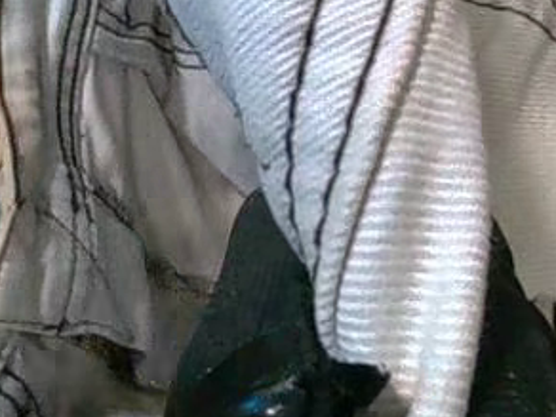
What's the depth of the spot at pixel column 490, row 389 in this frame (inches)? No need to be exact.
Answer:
Looks like 2 in.
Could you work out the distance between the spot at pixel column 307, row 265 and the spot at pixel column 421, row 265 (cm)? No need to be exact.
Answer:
About 1 cm.
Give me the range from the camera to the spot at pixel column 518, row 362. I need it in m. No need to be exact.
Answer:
Around 0.06 m.
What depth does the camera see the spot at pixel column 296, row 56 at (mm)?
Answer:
Estimated at 60 mm.
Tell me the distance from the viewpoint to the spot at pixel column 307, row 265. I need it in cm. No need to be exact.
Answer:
The spot at pixel column 307, row 265 sits about 6 cm away.
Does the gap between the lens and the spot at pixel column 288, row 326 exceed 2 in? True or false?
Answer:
true
